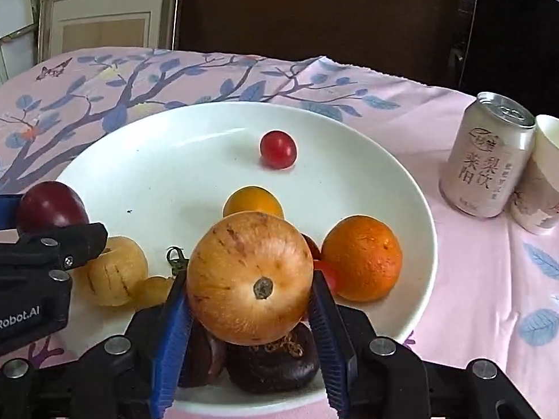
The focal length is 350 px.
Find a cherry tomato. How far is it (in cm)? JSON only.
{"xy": [279, 149], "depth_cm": 26.7}
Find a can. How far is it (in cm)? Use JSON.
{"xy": [478, 177], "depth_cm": 22.8}
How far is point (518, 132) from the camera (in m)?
0.197
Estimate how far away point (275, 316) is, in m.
0.101
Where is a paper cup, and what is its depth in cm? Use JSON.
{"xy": [535, 200], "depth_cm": 21.5}
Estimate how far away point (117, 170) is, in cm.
26.3
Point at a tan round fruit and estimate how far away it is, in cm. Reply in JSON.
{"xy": [250, 267], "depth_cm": 10.1}
